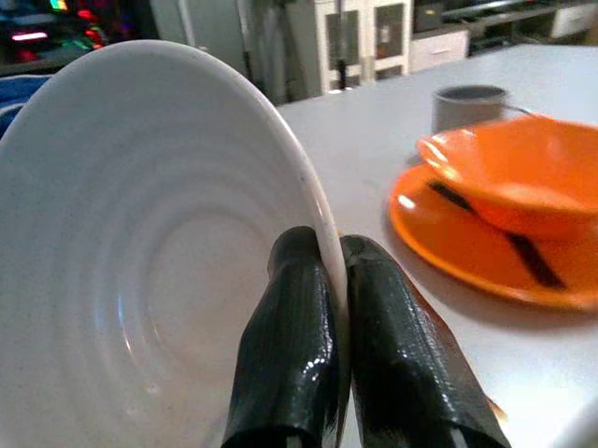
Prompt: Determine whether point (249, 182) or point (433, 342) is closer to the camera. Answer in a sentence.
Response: Checking point (249, 182) against point (433, 342), the one with less depth is point (433, 342).

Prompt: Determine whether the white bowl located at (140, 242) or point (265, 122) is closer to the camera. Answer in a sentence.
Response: Checking the white bowl located at (140, 242) against point (265, 122), the one with less depth is point (265, 122).

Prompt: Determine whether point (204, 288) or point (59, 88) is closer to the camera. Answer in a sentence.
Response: Checking point (204, 288) against point (59, 88), the one with less depth is point (59, 88).

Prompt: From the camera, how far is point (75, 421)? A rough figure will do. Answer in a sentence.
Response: The distance between the lens and point (75, 421) is 14 cm.

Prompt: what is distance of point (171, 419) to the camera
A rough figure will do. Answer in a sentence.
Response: Point (171, 419) has a depth from the camera of 13 cm.

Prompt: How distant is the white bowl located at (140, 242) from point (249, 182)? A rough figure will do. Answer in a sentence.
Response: The 3D distance between point (249, 182) and the white bowl located at (140, 242) comes to 6 cm.

